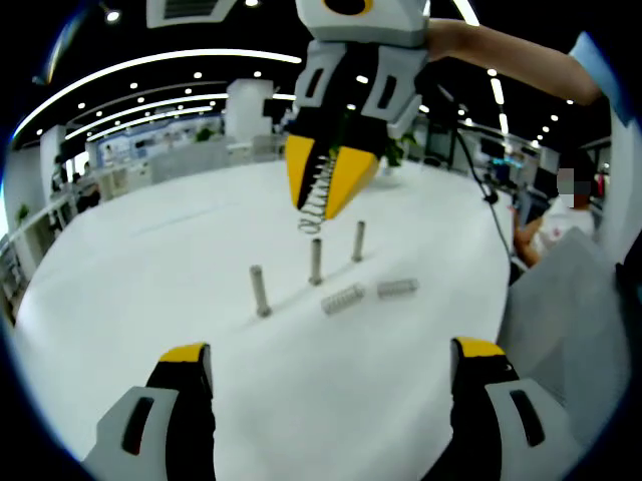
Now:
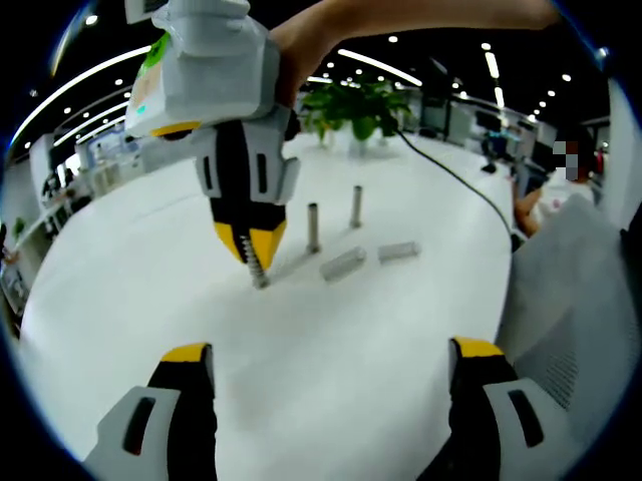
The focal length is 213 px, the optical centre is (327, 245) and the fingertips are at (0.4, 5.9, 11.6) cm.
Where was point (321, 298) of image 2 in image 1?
[321, 329]
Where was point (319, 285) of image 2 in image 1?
[319, 317]
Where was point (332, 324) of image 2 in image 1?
[330, 355]
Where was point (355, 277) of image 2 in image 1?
[354, 310]
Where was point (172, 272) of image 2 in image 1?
[175, 288]
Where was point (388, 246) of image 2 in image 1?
[388, 282]
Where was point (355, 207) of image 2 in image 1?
[357, 243]
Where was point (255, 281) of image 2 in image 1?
[258, 308]
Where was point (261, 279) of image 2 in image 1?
[264, 306]
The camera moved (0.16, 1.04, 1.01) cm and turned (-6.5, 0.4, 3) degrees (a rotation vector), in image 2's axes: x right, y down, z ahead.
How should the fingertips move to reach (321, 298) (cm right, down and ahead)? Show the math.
Match in image 1: (321, 329)
Lens distortion: small
Without the rotation = (321, 329) rotated by (6.5, -0.4, -3) degrees = (323, 302)
Disparity in y = 302 - 298 = 4 px, too small to triangulate
Depth ≈ 19.3 cm
Right of the camera = (x - centre x) * depth / focal length = (321 - 327) * 19.3 / 213 = -0.5 cm
Down from the camera = (y - centre y) * depth / focal length = (298 - 245) * 19.3 / 213 = 4.8 cm
Offset = (right, down, depth) - fingertips = (-0.5, 4.8, 19.3) - (0.4, 5.9, 11.6) = (-0.9, -1.1, 7.7) cm
Between the fingers? no
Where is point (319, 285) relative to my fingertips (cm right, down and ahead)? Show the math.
Match in image 1: (319, 317)
Lens distortion: small
Without the rotation = (319, 317) rotated by (6.5, -0.4, -3) degrees = (321, 291)
Disparity in y = 291 - 285 = 6 px, too small to triangulate
Depth ≈ 20.6 cm
Right of the camera = (x - centre x) * depth / focal length = (319 - 327) * 20.6 / 213 = -0.8 cm
Down from the camera = (y - centre y) * depth / focal length = (285 - 245) * 20.6 / 213 = 3.9 cm
Offset = (right, down, depth) - fingertips = (-0.8, 3.9, 20.6) - (0.4, 5.9, 11.6) = (-1.2, -2.0, 9.0) cm
Between the fingers? no
